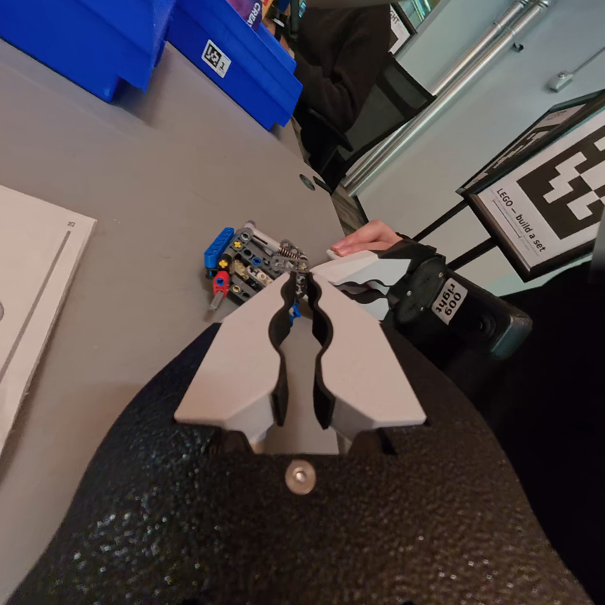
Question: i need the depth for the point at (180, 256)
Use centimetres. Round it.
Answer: I'd say 17 cm.

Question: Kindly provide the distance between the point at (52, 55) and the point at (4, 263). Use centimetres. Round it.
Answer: ~17 cm

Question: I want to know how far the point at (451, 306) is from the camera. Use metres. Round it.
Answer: The point at (451, 306) sits about 0.25 m away.

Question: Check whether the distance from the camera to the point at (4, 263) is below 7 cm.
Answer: nope

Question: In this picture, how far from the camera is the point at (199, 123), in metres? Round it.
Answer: Depth: 0.28 m.

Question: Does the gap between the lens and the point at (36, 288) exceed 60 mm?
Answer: yep

